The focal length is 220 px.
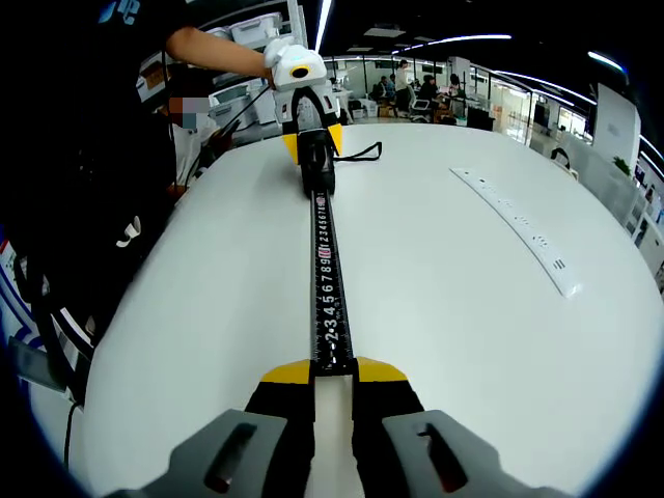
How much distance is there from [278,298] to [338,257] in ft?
0.21

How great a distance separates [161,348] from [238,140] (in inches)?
51.43

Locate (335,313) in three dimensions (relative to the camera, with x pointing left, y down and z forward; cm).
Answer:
(0.0, 4.0, 14.9)

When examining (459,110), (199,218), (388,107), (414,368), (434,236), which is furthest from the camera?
(388,107)

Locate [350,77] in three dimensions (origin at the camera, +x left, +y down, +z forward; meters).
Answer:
(-0.392, -4.659, 4.323)

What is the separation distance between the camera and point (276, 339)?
154 millimetres

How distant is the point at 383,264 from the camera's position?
19.8 cm

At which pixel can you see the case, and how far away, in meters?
(317,167), 0.263 meters

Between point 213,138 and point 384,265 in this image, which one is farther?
point 213,138

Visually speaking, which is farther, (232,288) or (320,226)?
(320,226)

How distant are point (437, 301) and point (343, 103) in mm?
4592

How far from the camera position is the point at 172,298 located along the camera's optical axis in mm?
191

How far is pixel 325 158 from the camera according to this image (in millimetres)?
259

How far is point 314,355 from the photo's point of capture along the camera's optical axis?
122mm

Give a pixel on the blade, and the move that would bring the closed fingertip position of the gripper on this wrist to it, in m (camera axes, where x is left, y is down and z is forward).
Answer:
[324,279], offset (0.013, -0.043, 0.049)

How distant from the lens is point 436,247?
0.671 feet

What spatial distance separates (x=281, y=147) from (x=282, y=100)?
278 mm

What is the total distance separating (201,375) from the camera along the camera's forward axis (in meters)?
0.13

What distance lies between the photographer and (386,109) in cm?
404.1
